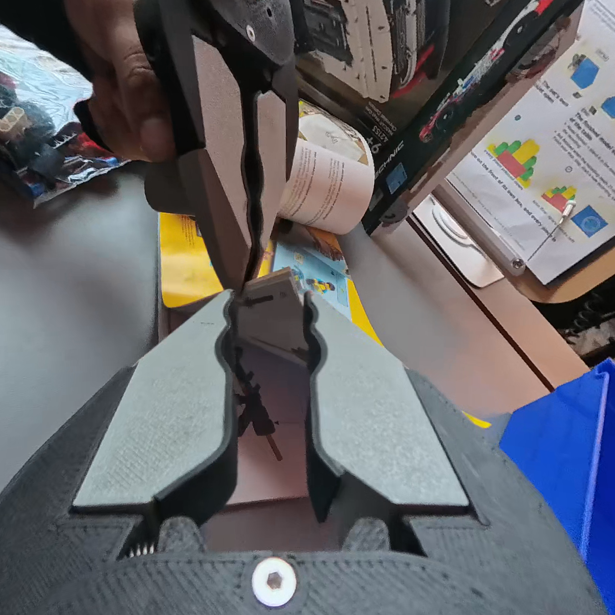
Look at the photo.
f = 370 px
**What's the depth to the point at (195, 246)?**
It's 28.9 cm away.

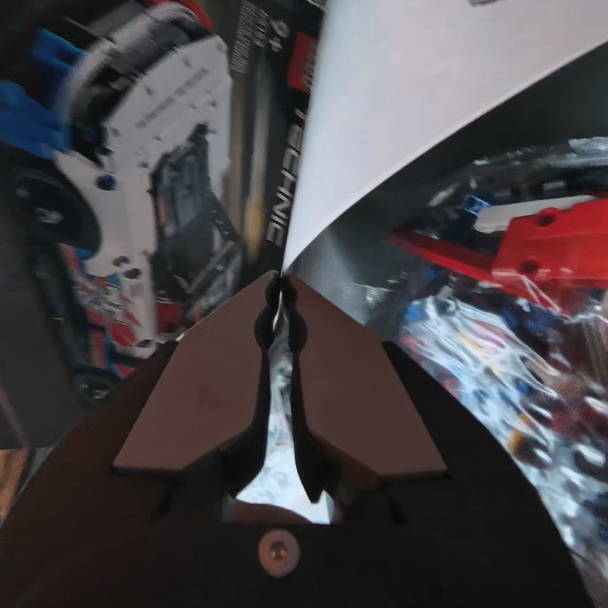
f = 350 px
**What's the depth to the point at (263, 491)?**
It's 31.1 cm away.

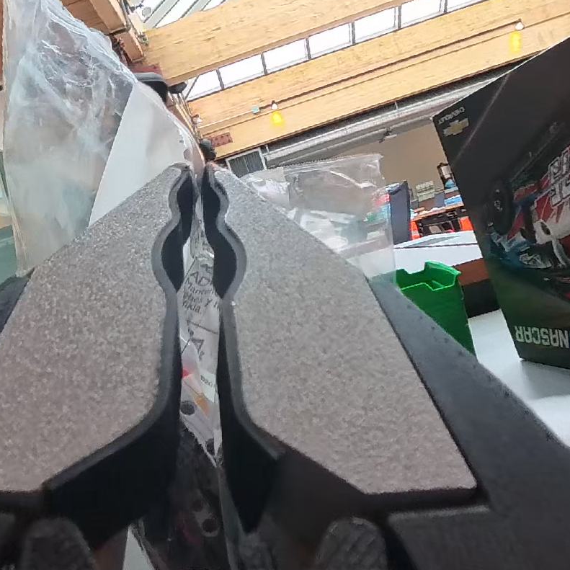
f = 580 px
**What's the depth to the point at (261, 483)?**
It's 7.6 cm away.

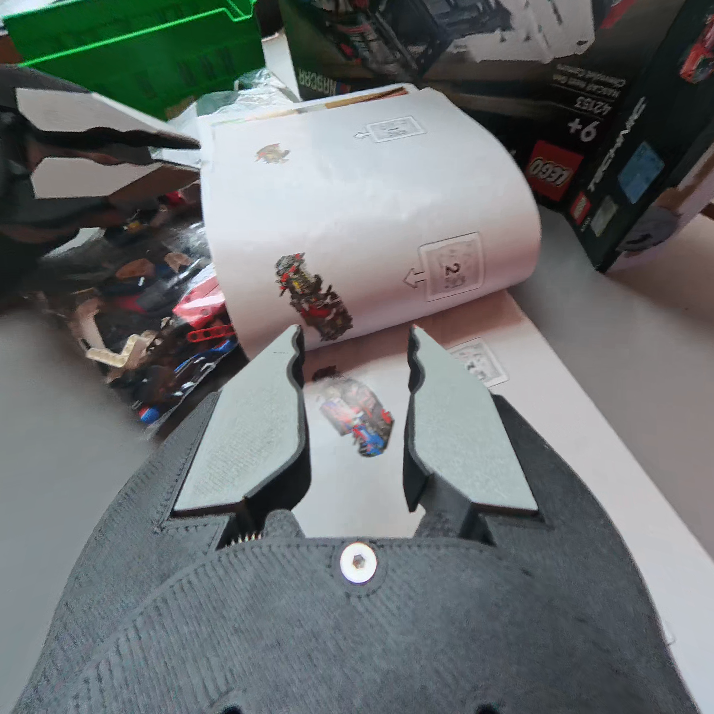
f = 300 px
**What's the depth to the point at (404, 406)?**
It's 19.2 cm away.

